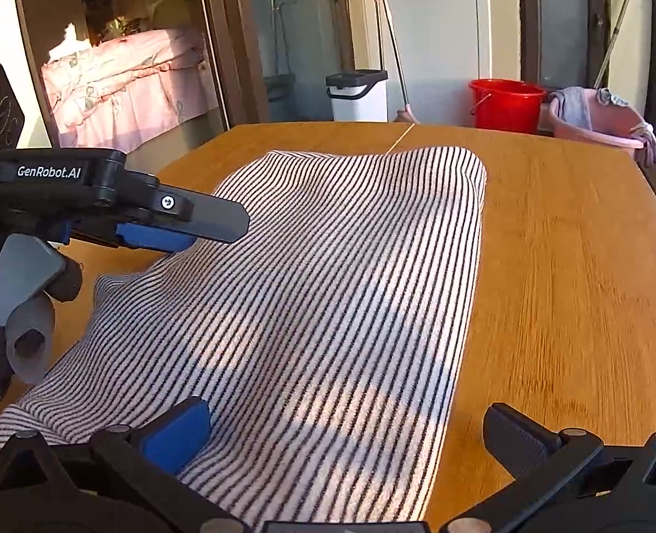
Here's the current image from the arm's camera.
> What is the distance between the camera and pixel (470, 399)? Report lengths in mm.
164 mm
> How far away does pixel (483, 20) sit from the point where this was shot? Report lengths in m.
1.581 m
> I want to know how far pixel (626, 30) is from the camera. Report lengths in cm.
127.1 cm
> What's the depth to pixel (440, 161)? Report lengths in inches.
10.2 in
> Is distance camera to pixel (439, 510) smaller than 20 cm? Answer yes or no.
yes
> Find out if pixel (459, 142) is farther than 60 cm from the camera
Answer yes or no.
no
